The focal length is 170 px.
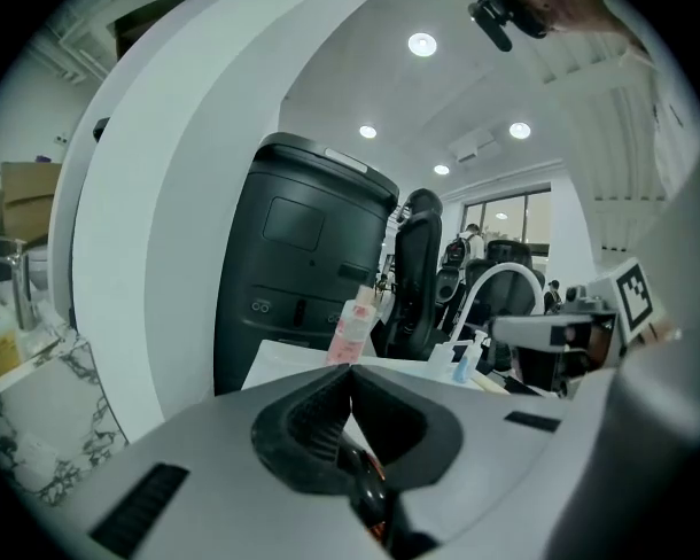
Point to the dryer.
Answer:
(367, 489)

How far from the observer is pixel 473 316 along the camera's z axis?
1042 millimetres

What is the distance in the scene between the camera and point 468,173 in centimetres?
479.8

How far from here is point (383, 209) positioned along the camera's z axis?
1.958 ft

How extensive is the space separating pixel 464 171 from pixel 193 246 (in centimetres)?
720.8

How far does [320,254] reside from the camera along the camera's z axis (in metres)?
0.510

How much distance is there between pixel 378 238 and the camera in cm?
61.2

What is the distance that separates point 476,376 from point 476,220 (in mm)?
7090

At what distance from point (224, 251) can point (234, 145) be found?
23.5 centimetres

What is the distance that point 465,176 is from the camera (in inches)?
194.24

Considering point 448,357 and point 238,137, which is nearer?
point 238,137

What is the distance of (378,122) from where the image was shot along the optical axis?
12.991ft

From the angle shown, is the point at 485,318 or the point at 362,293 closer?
the point at 362,293

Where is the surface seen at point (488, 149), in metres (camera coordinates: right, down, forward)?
(4.084, -3.823, 3.533)

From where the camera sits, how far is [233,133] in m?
0.215

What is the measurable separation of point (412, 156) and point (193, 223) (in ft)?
21.811

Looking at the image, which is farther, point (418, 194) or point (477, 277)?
point (477, 277)

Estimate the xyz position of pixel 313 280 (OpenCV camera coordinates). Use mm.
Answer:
(-109, 2, 516)
